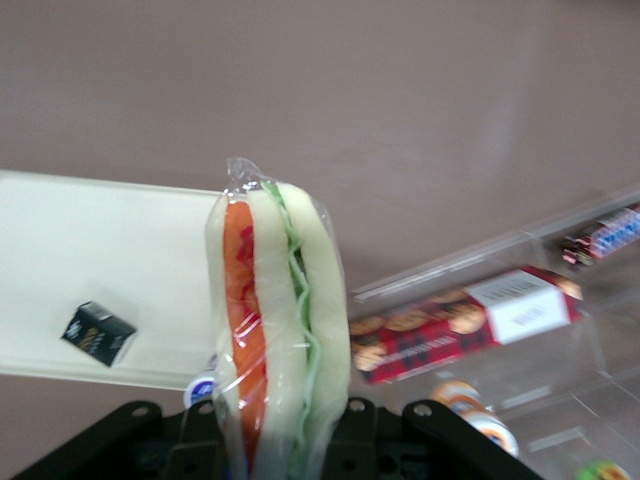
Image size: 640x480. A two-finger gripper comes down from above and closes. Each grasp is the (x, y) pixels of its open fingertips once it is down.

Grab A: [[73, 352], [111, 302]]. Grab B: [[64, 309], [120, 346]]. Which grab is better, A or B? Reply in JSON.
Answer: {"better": "A", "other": "finger_hits_object"}

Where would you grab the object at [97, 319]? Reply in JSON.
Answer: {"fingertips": [[83, 355], [116, 309]]}

